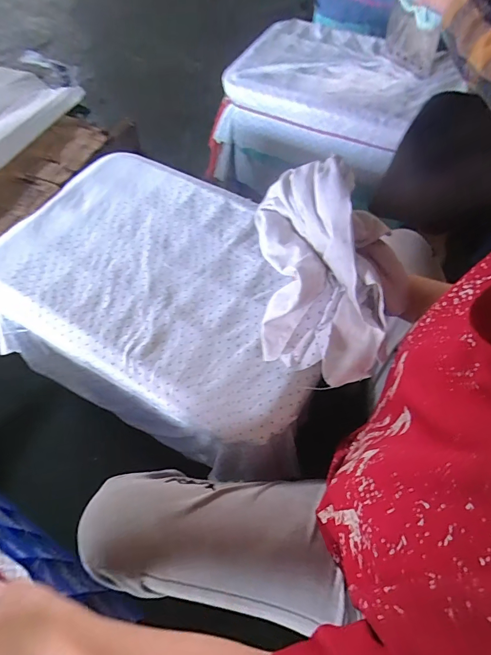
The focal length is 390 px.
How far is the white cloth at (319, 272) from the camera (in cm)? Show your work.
Opposite edges: (319, 162), (330, 387)
Real span ≈ 24.9 cm
Apparent span = √((330 - 319)² + (387 - 162)²) = 225 px
Depth = focal length × real span / apparent span = 390 × 24.9 / 225 = 43.2 cm
